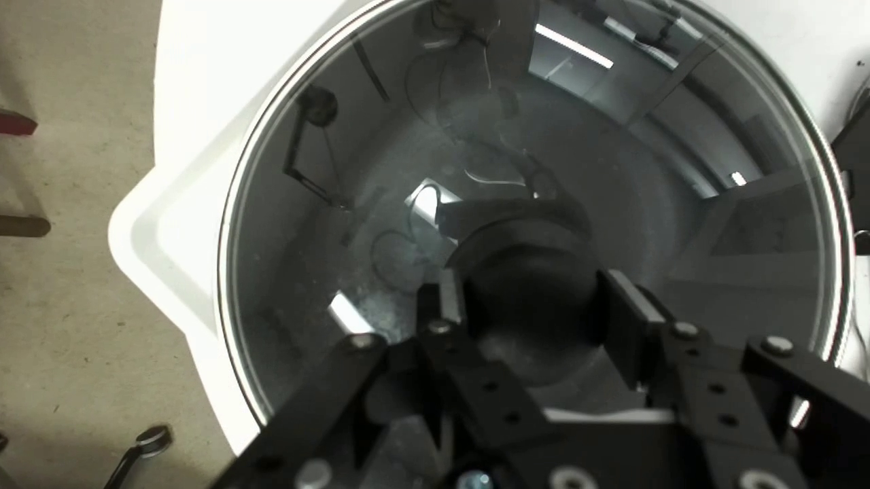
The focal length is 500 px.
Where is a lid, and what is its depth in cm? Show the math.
Pixel: (599, 113)
Opposite edges: (224, 222), (829, 153)
Size in the image = √((829 - 224)² + (222 - 153)²) = 609 px
Physical size ≈ 22.6 cm
Depth = focal length × physical size / size in the image = 500 × 22.6 / 609 = 18.6 cm
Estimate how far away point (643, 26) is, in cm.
17.9
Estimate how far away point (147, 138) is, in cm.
104.6
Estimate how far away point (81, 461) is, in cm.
114.6
